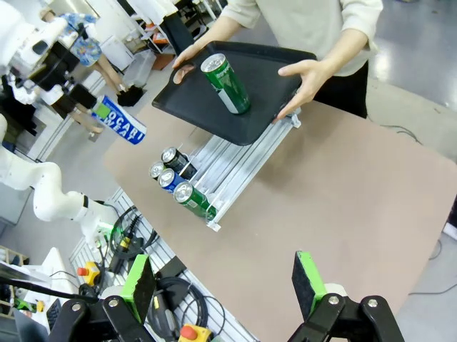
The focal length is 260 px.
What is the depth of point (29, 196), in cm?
364.6
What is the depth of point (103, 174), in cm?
264.7
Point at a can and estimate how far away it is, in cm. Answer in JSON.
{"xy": [216, 68], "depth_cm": 47.0}
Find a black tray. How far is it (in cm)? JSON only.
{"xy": [193, 100], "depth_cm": 67.5}
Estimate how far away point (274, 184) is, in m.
0.653
